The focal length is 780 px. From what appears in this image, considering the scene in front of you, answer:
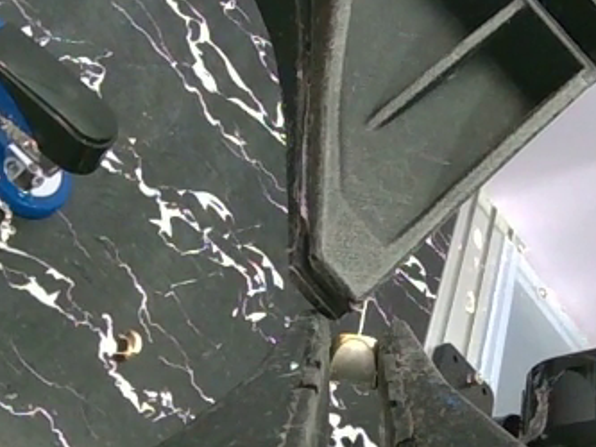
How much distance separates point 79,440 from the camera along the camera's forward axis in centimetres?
34.3

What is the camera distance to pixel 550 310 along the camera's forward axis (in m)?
0.748

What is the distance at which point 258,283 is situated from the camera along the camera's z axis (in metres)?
0.461

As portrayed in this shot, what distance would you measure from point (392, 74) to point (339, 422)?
1.118 feet

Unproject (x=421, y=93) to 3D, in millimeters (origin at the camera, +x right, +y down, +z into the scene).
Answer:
(26, -27, 159)

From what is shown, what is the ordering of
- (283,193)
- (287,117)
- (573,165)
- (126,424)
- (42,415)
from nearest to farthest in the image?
(287,117) → (42,415) → (126,424) → (283,193) → (573,165)

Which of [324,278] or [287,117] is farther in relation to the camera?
[287,117]

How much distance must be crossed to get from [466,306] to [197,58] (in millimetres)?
296

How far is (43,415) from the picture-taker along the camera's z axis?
33.6cm

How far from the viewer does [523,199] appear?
0.707 m

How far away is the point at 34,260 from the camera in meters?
0.361

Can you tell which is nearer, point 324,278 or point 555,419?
point 324,278

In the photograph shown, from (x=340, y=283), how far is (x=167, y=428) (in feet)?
0.874

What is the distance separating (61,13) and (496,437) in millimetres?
398

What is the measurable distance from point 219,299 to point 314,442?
33.9 centimetres

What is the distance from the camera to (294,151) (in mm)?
155

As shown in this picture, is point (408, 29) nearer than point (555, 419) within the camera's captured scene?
Yes

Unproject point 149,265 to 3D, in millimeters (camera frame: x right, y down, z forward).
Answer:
(-75, 22, 407)

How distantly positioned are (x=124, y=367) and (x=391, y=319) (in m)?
0.229

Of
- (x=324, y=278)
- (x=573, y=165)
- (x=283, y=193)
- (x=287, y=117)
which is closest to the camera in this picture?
(x=324, y=278)

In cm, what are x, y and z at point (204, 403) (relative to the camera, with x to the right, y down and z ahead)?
(-4.7, 9.2, 40.0)

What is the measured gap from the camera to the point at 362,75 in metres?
0.157

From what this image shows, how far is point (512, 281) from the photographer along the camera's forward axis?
0.708 meters
